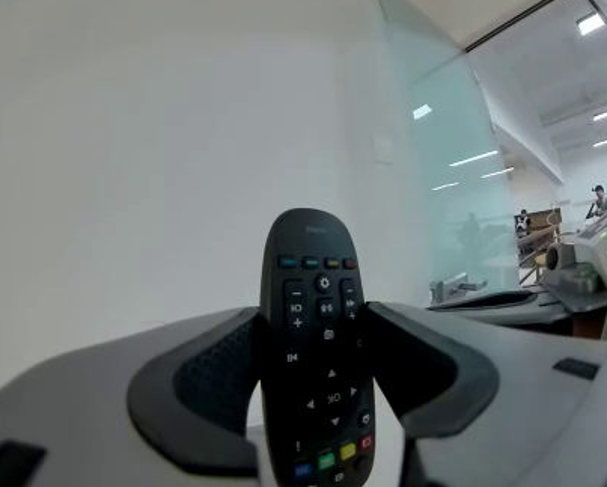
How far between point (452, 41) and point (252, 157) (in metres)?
1.403

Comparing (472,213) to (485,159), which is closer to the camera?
(472,213)

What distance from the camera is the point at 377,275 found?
0.627 meters

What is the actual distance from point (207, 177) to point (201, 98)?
188 millimetres

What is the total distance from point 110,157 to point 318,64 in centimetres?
60.5

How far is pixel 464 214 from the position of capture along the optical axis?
2.283 ft

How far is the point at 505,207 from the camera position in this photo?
89.4cm

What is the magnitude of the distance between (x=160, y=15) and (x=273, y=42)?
324mm

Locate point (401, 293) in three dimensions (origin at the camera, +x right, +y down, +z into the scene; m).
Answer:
(0.294, 0.158, 0.666)

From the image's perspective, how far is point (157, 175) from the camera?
396 mm

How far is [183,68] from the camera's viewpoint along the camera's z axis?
15.52 inches

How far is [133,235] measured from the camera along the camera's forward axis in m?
0.382

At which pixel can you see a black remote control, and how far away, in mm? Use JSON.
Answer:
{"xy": [314, 365], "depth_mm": 106}

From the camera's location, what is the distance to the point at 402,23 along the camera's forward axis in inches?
24.47

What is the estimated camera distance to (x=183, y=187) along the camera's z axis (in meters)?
0.418

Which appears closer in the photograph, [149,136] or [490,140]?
[149,136]

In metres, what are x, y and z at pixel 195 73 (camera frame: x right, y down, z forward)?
(-0.261, -0.385, 0.407)

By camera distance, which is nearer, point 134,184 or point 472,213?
point 134,184
